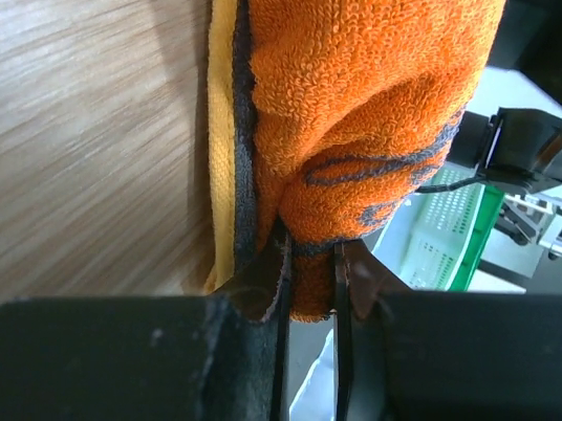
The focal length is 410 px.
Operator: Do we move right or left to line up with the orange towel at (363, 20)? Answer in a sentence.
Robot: The side of the gripper that the orange towel at (363, 20) is on is the right.
